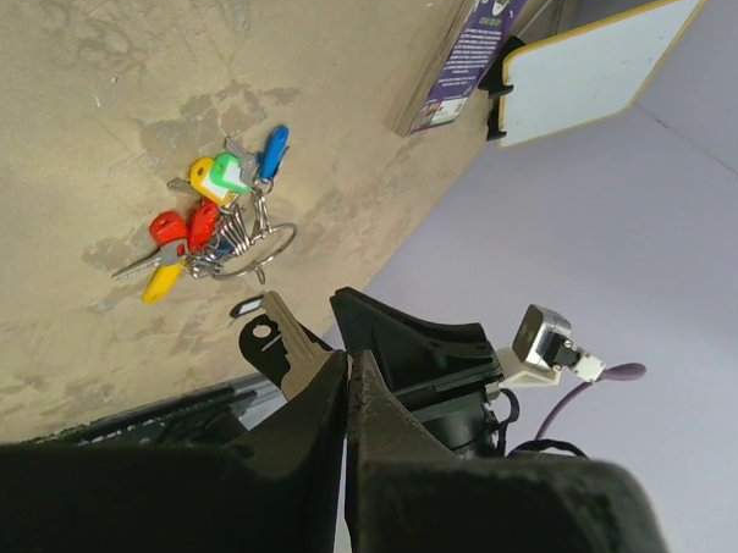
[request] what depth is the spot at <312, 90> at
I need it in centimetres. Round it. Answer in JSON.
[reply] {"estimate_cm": 34}
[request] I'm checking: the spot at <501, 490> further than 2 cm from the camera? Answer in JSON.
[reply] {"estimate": true}
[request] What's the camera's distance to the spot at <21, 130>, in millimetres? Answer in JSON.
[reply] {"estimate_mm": 202}
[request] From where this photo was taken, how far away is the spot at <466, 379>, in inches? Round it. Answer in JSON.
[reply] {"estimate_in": 13}
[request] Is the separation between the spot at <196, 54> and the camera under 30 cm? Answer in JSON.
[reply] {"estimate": true}
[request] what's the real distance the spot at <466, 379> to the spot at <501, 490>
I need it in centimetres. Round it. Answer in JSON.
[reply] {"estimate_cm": 31}
